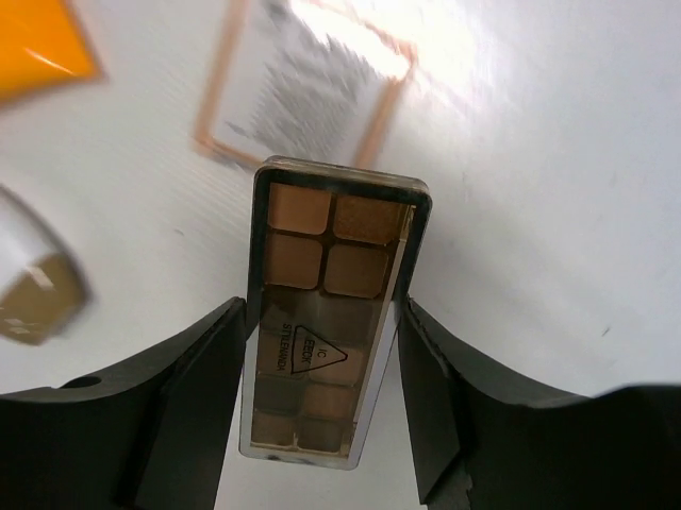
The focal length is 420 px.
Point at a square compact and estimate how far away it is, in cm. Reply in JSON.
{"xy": [336, 231], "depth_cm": 12.8}
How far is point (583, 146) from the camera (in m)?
0.165
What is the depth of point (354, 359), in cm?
15.0
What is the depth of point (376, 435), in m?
0.219
